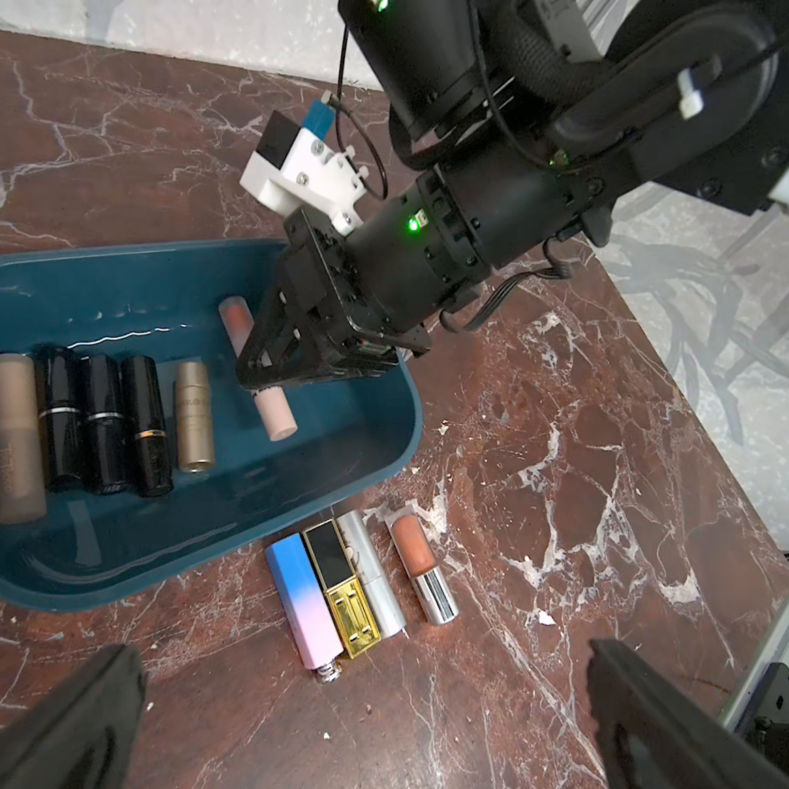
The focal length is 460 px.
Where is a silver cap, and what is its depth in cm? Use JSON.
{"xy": [437, 599], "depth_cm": 30.7}
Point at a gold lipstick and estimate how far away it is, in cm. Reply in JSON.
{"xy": [196, 416], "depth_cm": 28.1}
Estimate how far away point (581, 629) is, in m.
0.375
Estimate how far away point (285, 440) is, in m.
0.321
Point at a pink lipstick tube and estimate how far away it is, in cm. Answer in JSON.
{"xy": [278, 416], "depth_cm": 29.6}
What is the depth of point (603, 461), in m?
0.475
